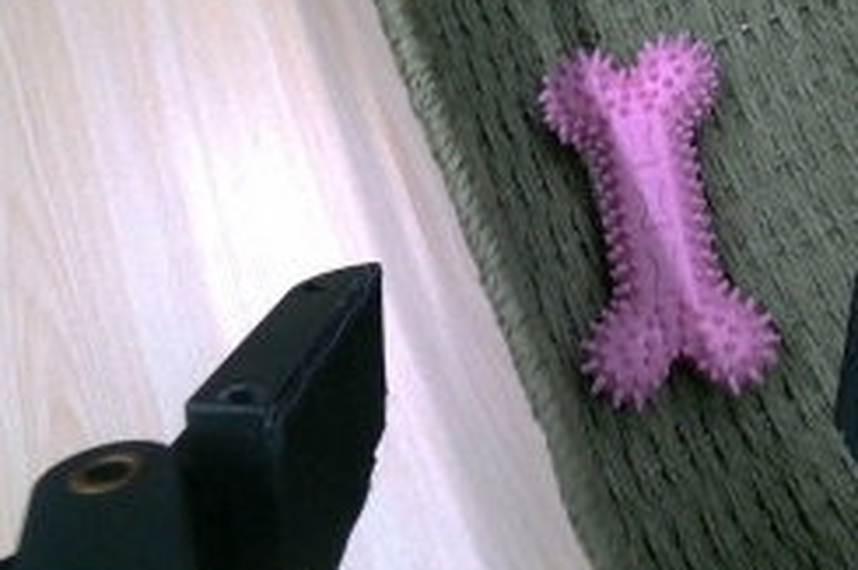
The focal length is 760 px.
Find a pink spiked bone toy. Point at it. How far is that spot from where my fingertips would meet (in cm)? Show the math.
Where the fingertips would meet: pixel (598, 302), depth ~ 11.2 cm
Pink spiked bone toy: pixel (628, 113), depth ~ 24.1 cm
Ahead = object depth - fingertip depth = 24.1 - 11.2 = 12.9 cm
Right of the fingertips ~ 2.0 cm
Down from the fingertips ~ -5.2 cm
Straight-line distance = sqrt(ahead**2 + right**2 + down**2) = sqrt(12.9**2 + 2.0**2 + (-5.2)**2) = 14.1 cm
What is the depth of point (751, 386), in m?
0.246
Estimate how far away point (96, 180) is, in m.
0.299
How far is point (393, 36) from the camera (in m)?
0.158
